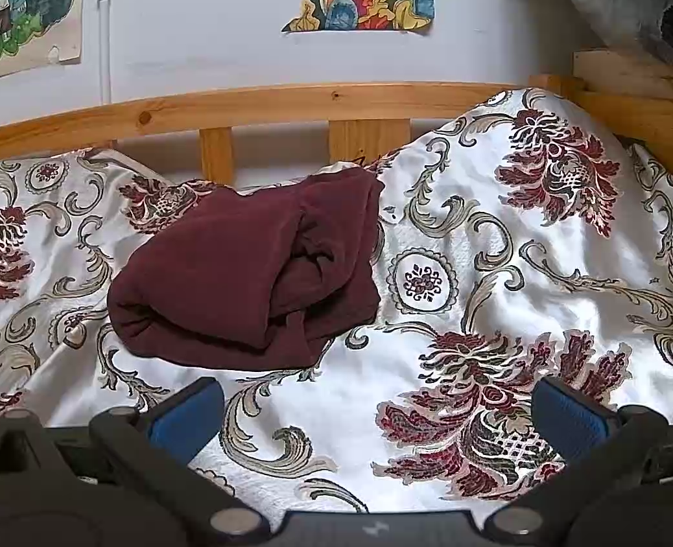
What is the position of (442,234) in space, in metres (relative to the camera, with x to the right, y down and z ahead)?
(0.105, -0.039, 0.469)

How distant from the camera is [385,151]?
27.08 inches

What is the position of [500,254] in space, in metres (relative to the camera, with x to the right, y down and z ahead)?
(0.147, -0.017, 0.414)

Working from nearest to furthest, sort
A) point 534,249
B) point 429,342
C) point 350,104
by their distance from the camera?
point 429,342 < point 534,249 < point 350,104

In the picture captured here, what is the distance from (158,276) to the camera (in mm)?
376

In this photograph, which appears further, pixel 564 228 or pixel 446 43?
pixel 446 43

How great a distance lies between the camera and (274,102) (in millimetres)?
656

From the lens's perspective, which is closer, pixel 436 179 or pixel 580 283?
pixel 580 283

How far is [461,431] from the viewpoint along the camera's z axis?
273 millimetres

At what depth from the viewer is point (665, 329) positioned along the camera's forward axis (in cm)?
27.8

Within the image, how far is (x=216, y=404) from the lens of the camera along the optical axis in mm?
120

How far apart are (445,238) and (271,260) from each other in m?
0.18

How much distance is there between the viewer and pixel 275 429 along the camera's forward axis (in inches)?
11.86

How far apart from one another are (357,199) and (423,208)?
95 millimetres

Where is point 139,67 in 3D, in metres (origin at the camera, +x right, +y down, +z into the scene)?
(-0.327, -0.331, 0.689)

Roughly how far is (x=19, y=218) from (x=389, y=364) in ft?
1.67

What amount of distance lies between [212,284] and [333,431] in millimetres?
152

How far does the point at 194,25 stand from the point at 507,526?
0.79m

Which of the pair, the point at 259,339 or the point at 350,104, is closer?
the point at 259,339

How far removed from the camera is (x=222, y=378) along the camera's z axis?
35.1 cm

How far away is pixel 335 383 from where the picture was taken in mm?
332

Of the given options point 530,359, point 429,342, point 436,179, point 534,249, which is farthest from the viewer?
point 436,179
